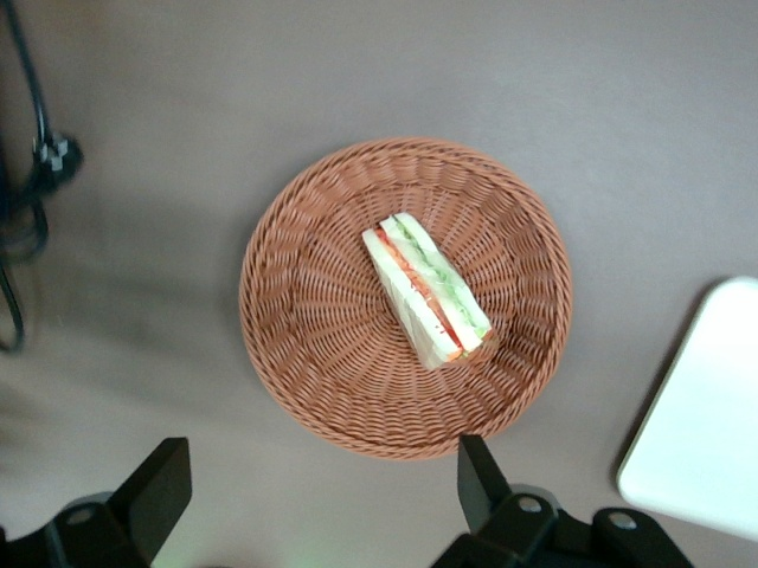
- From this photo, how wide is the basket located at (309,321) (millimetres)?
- Just about 291 millimetres.
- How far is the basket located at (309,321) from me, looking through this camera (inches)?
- It's about 17.7 inches away.
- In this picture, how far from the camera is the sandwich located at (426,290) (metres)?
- 0.360 metres, roughly.
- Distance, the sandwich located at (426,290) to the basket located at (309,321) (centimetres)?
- ~14.2 centimetres
